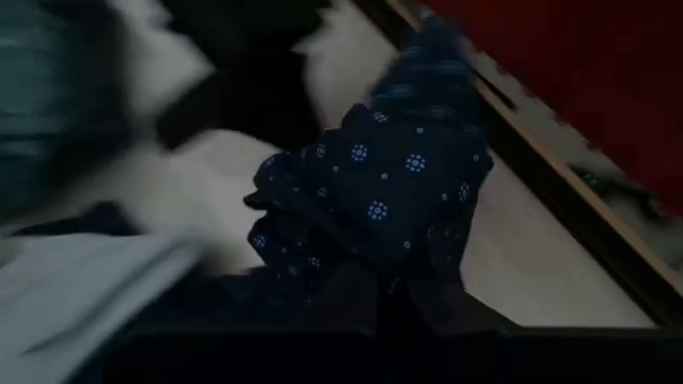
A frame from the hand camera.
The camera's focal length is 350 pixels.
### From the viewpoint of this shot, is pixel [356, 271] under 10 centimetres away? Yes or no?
Yes

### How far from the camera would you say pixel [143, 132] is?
39.6 centimetres

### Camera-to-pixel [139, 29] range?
45.6 centimetres

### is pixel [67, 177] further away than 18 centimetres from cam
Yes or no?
Yes

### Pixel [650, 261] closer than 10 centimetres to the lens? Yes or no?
No

